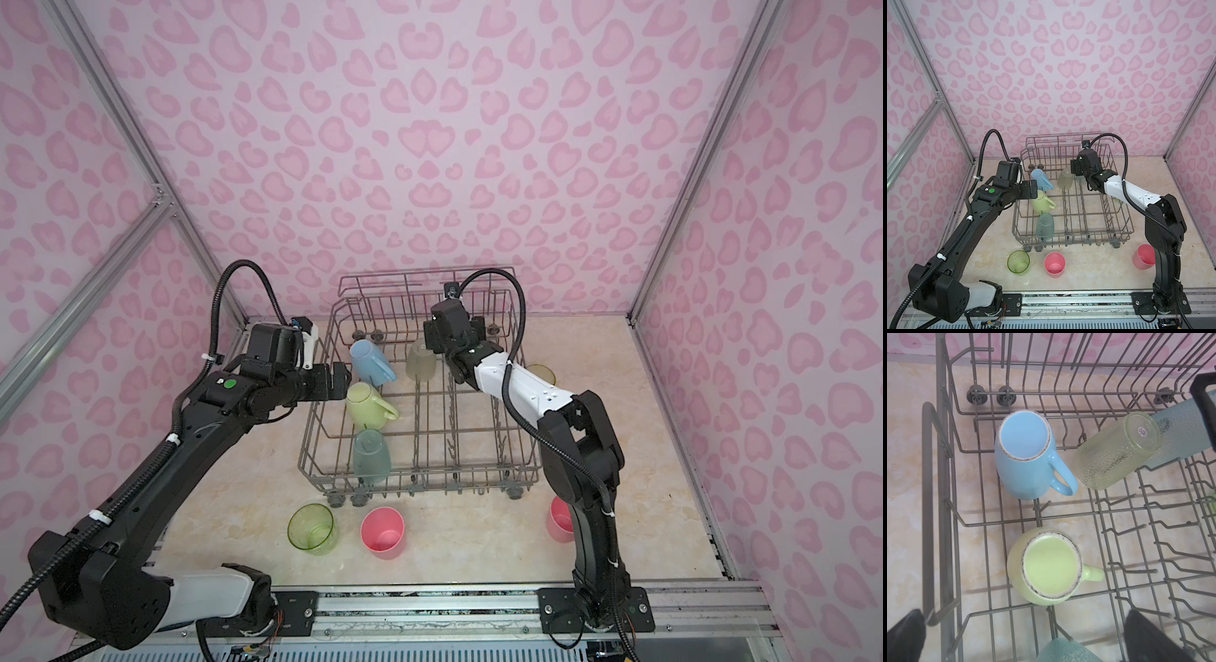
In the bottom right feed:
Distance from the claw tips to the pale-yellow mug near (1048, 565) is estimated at 9.6 centimetres.
